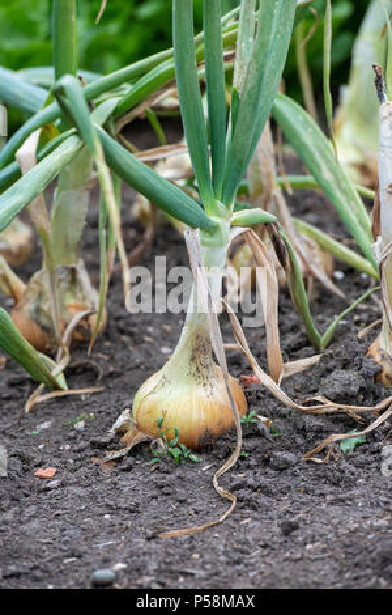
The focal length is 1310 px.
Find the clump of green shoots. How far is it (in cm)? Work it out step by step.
Pixel: (171, 446)
Edge pixels: (157, 420), (194, 462)
Size in pixels = sqrt((194 - 157)^2 + (462 - 420)^2) = 56 px
True size ≈ 3.8 cm
Distance = focal length * true size / size in pixels = 1310 * 3.8 / 56 = 88.9 cm
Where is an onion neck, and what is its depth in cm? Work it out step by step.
Pixel: (196, 317)
Edge pixels: (188, 373), (222, 220)
Size in pixels = sqrt((222 - 188)^2 + (373 - 220)^2) = 157 px
True size ≈ 10.8 cm
Distance = focal length * true size / size in pixels = 1310 * 10.8 / 157 = 90.1 cm
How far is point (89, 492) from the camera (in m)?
0.870
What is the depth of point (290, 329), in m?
1.099
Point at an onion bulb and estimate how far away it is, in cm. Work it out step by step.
Pixel: (188, 393)
Edge pixels: (178, 440), (205, 316)
Size in pixels = sqrt((205 - 178)^2 + (440 - 316)^2) = 127 px
True size ≈ 8.7 cm
Distance = focal length * true size / size in pixels = 1310 * 8.7 / 127 = 89.7 cm
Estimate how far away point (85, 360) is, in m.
1.085
